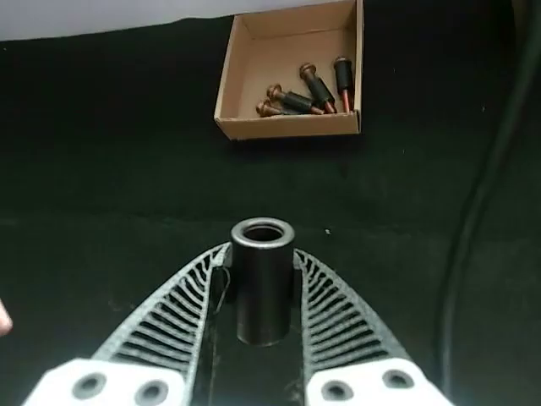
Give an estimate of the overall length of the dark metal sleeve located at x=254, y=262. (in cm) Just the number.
4.3

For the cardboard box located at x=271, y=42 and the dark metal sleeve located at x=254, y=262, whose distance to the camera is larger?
cardboard box

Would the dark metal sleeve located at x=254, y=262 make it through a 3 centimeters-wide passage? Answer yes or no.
yes

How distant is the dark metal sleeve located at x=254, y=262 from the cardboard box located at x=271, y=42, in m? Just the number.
0.476

